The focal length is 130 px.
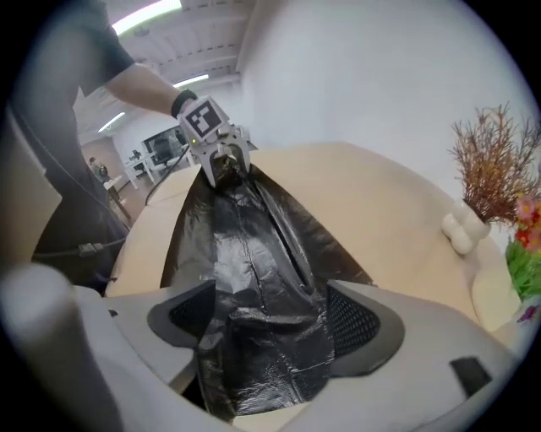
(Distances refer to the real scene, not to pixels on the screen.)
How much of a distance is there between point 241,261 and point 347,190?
274 mm

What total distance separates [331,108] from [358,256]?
1023 mm

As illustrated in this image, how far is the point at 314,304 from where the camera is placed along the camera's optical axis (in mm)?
126

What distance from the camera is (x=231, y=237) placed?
0.597 ft

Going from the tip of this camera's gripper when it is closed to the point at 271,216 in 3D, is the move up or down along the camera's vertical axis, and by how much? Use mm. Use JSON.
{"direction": "up", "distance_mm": 53}

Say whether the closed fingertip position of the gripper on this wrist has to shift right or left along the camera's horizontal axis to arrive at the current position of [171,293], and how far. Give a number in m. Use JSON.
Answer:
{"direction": "left", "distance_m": 0.060}

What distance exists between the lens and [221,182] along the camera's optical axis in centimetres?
30.6

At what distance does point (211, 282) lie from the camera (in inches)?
3.83

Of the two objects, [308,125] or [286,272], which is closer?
[286,272]

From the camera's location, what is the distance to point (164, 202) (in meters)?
0.308

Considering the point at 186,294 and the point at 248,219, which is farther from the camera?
the point at 248,219

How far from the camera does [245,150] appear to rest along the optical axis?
0.291m

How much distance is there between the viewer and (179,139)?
3244mm

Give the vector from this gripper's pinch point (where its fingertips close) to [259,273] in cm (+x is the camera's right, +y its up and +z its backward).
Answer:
(-0.7, -1.5, -3.6)

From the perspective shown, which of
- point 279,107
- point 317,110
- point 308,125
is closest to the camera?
point 317,110

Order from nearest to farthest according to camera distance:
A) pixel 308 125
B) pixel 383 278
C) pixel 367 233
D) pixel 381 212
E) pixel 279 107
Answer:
pixel 383 278
pixel 367 233
pixel 381 212
pixel 308 125
pixel 279 107

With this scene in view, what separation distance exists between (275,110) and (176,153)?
3571mm

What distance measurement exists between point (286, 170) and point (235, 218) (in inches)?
9.19

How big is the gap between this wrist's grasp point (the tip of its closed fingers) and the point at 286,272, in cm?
4.4

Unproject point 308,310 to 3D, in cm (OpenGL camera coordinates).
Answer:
(3.8, -9.9, -11.3)

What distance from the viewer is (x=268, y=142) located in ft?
7.198

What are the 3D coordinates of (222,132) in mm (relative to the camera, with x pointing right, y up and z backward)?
(-99, 170, -220)

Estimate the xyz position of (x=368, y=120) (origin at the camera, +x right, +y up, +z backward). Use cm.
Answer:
(52.3, 52.5, -49.5)

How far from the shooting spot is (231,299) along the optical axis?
0.134 metres

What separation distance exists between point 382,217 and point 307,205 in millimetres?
151

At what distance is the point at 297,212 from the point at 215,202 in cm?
18.2

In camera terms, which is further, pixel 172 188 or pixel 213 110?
pixel 172 188
